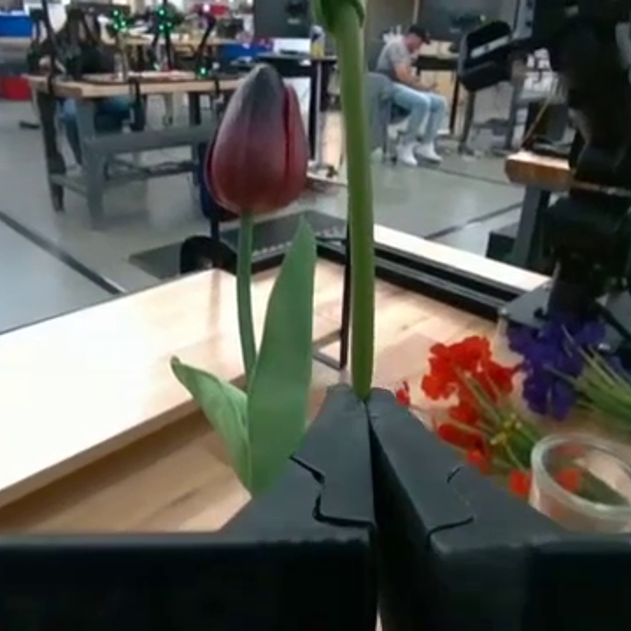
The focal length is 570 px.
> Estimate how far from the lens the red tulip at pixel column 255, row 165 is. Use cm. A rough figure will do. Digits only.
18
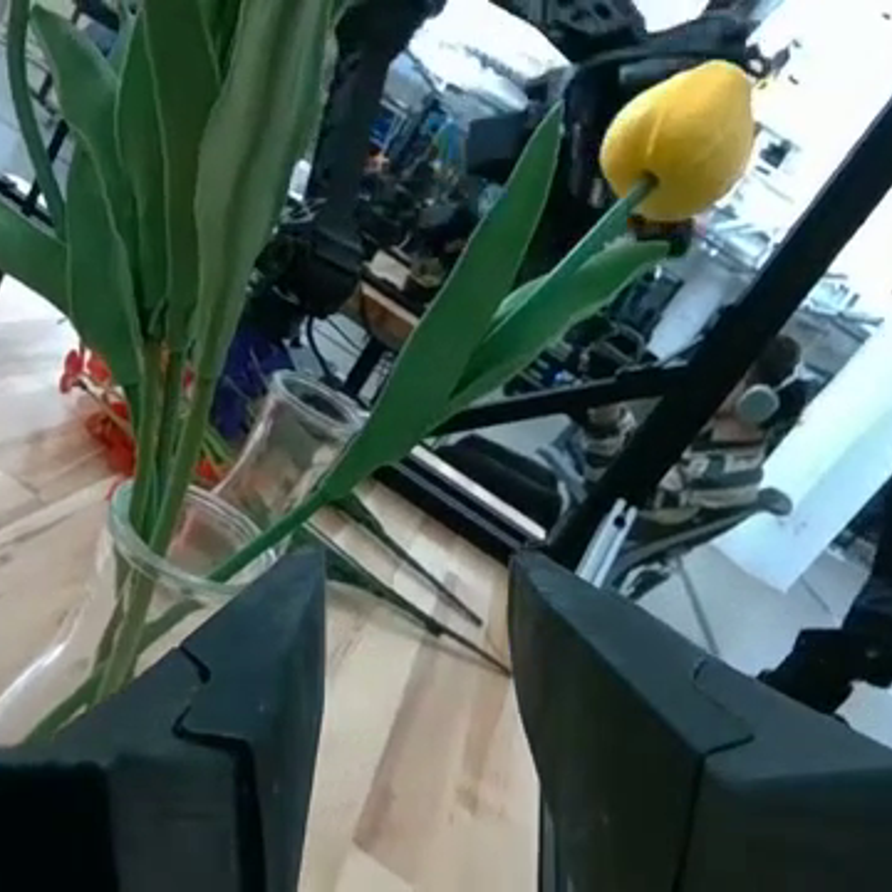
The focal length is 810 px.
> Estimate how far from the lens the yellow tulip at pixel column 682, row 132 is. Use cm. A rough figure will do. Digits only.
19
